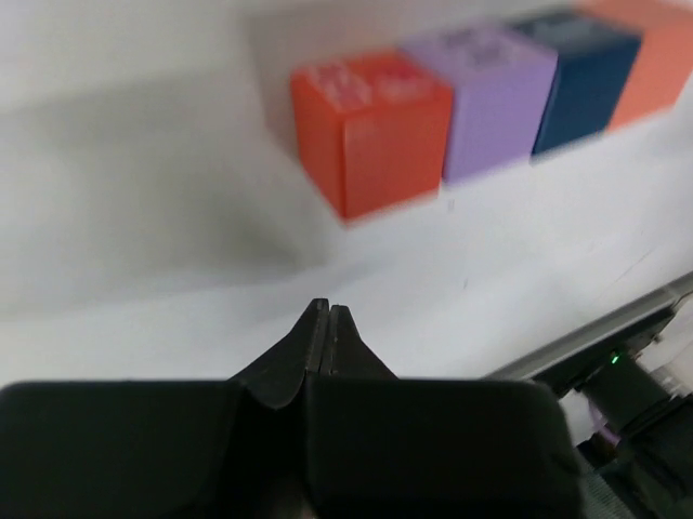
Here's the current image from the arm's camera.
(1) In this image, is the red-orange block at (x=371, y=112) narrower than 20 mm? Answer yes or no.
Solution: no
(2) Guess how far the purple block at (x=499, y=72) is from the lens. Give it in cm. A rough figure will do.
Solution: 10
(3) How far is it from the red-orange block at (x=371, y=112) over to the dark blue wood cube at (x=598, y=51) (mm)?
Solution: 65
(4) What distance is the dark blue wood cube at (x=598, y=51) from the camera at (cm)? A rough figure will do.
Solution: 11
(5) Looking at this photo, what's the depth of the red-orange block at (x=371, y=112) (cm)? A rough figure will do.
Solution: 9
